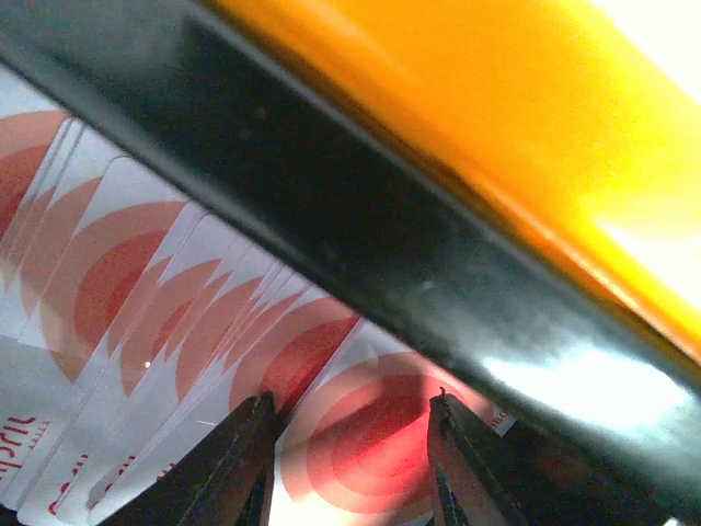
- How far is the surface at x=50, y=350 from me, looking through this camera? Use inches. Answer in JSON.
- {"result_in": 3.5}
- How far is the surface at x=461, y=390 from me, looking through this camera? Use inches. Answer in JSON.
- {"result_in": 3.9}
- How far is the surface at x=315, y=423 from me, looking through this camera? Use inches. Answer in JSON.
- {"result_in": 3.9}
- How far is the surface at x=71, y=266 from me, looking through this camera? Use inches. Answer in JSON.
- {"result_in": 3.3}
- How far is the surface at x=62, y=356 from me, looking through this camera? Use inches. Answer in JSON.
- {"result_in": 3.5}
- How far is the surface at x=289, y=453 from me, looking through this camera? Use inches. Answer in JSON.
- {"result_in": 3.9}
- Where along the depth axis is the surface at x=393, y=444, counting from the camera? Use inches. Answer in JSON.
- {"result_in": 4.0}
